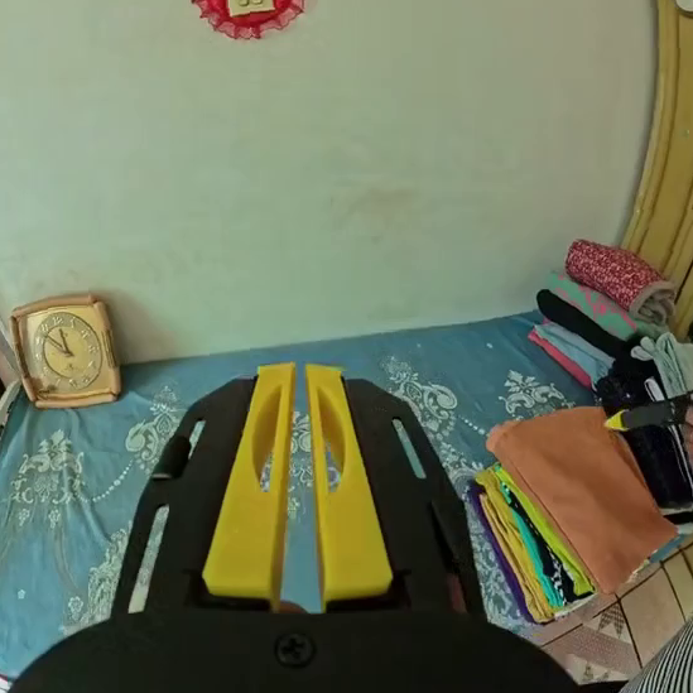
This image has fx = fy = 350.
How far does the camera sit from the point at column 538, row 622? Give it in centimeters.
about 58.8 centimeters
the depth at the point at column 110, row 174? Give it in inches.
about 31.7 inches
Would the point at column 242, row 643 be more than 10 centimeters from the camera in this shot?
no
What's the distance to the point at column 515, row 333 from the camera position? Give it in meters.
about 1.465 meters
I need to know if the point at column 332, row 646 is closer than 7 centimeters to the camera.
yes
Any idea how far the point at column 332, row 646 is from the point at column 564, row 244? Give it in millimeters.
about 1732 millimeters
